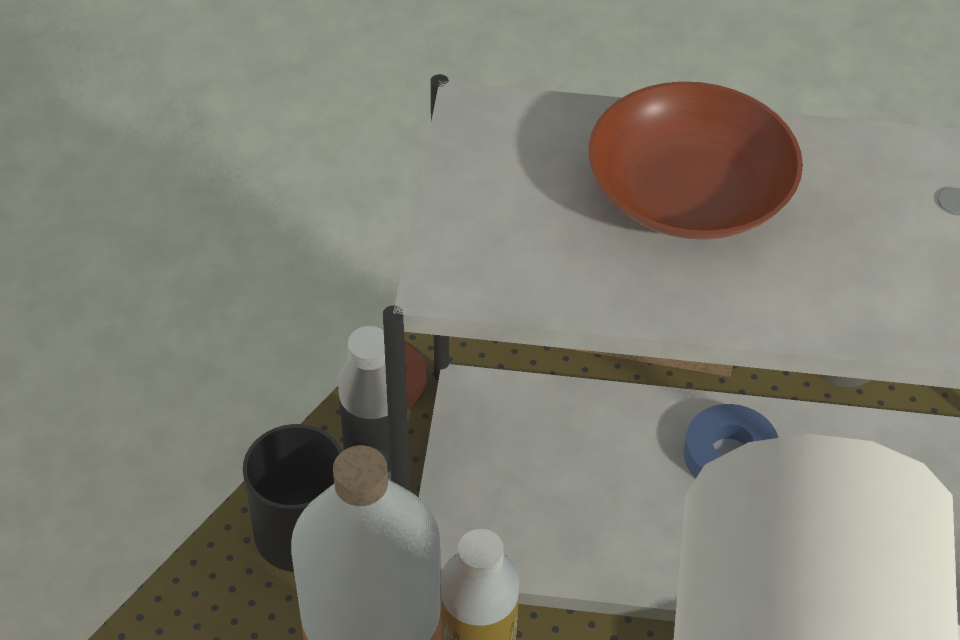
Relative to the camera, the point at 25,223 sits at a depth of 2.30 m.
The point at 121,376 appears at a camera distance of 2.14 m.
The segment joining the bowl at 695,159 and the bottle at 367,557 has a length of 0.33 m.
